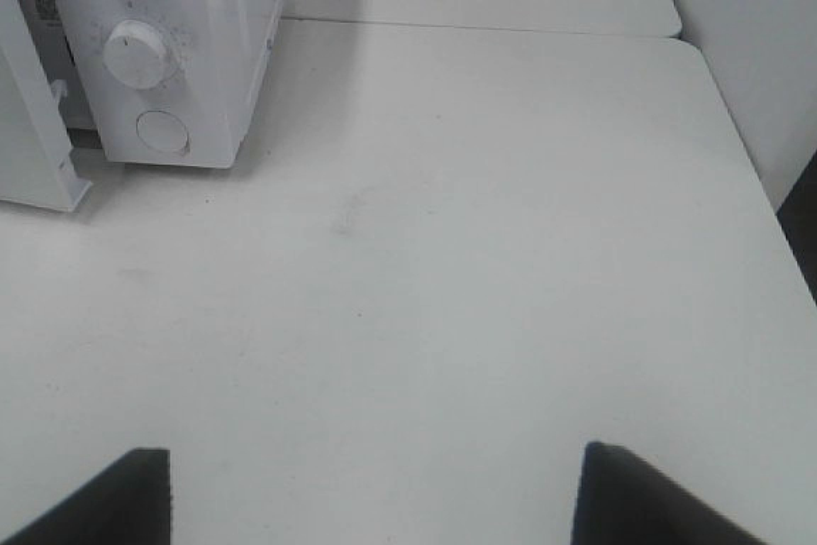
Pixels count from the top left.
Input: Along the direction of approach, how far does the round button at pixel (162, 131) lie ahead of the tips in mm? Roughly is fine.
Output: about 408 mm
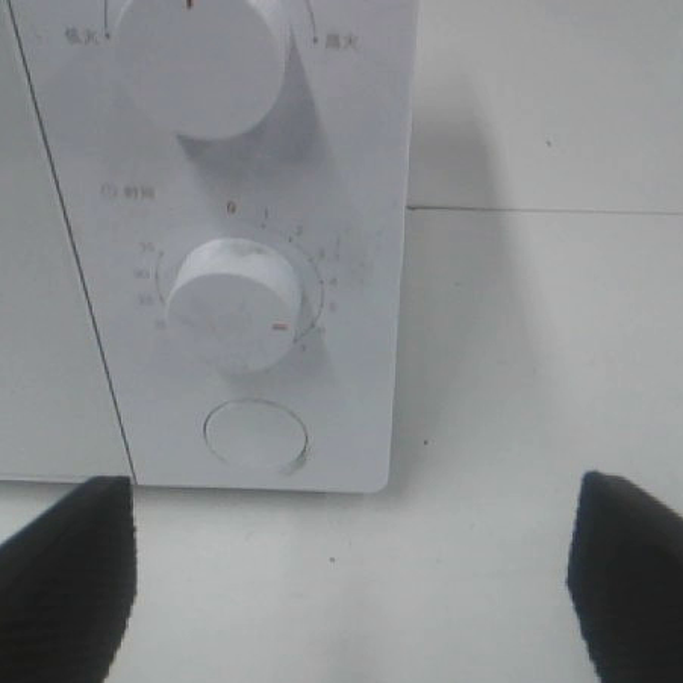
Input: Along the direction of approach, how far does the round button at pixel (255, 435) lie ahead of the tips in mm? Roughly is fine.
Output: about 131 mm
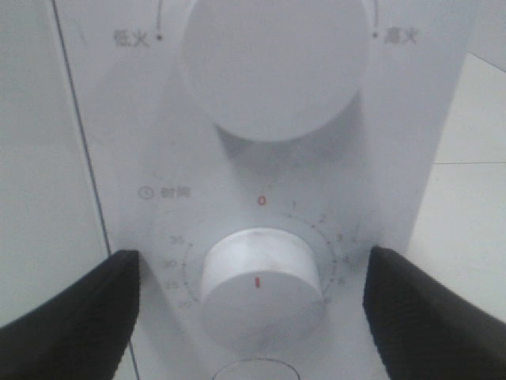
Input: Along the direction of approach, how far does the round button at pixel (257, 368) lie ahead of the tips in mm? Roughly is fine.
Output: about 16 mm
